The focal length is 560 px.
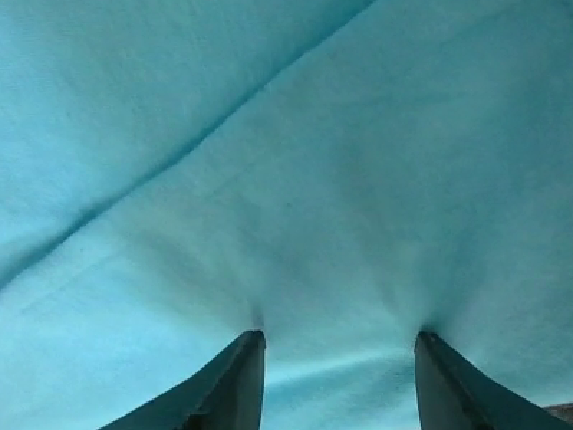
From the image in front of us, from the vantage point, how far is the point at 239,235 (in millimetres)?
132

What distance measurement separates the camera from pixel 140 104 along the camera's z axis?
0.118 m

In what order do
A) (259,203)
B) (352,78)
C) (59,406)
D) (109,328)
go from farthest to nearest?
1. (59,406)
2. (109,328)
3. (259,203)
4. (352,78)

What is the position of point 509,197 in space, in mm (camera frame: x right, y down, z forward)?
(46, -4, 113)

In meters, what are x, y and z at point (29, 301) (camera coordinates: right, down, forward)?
(-0.068, 0.023, 0.154)

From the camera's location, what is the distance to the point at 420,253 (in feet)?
0.417

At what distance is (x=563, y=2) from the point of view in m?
0.090

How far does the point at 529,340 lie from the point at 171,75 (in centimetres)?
10.2

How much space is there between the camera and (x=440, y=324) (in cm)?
13.8

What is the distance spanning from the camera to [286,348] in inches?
6.07

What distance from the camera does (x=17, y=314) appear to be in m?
0.159

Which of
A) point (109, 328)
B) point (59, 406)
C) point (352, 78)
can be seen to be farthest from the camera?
point (59, 406)

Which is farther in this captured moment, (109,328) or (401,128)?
(109,328)

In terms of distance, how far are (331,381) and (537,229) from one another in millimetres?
77

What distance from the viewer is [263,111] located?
4.39 inches

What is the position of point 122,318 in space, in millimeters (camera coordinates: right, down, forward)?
(-43, 28, 152)

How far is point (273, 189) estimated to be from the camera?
0.122 metres

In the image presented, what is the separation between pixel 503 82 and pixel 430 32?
0.016 m

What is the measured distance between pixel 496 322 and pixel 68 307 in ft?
0.363

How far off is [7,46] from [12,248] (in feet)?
0.178

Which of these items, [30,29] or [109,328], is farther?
[109,328]

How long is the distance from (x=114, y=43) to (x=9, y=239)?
63 mm

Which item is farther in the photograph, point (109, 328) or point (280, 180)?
point (109, 328)
